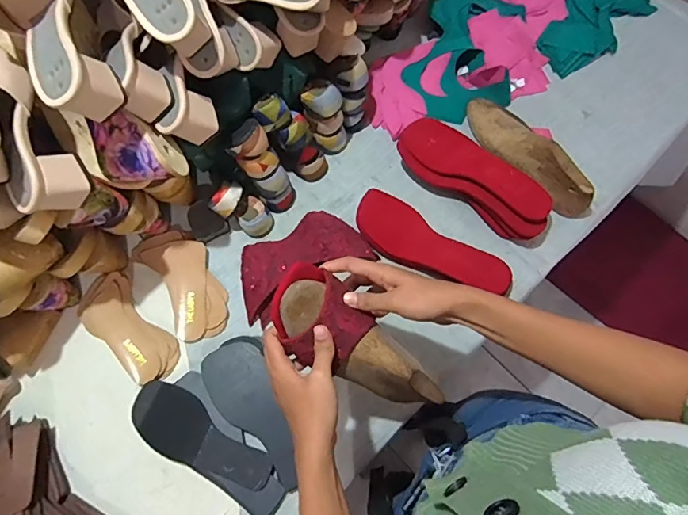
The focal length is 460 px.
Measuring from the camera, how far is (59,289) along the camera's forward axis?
0.622m

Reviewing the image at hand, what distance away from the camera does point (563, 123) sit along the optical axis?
30.20 inches

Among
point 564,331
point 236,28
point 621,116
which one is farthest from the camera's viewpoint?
point 621,116

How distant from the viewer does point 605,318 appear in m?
1.481

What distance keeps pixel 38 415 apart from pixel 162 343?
0.640 feet

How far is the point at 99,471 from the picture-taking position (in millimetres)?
622

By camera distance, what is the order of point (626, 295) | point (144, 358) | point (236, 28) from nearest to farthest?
point (236, 28) → point (144, 358) → point (626, 295)

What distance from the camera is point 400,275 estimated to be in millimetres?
458

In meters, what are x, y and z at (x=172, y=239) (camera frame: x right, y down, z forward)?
(-0.268, -0.028, 0.709)

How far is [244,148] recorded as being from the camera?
628 millimetres

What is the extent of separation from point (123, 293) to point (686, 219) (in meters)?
1.496

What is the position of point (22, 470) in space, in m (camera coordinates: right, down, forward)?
(-0.405, 0.267, 0.573)

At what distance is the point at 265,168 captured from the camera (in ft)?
2.149

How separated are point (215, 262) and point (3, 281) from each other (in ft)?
0.882

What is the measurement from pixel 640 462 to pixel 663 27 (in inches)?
33.27

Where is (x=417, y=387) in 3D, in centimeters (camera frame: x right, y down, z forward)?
(7.8, 13.9, 49.6)

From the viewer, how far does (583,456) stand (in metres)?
0.276

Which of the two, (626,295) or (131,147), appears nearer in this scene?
(131,147)

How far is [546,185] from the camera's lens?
0.692 m

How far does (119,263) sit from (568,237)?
670 mm

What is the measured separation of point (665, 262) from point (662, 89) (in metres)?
0.840

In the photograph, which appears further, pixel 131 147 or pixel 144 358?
pixel 144 358

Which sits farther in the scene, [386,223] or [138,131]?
[386,223]
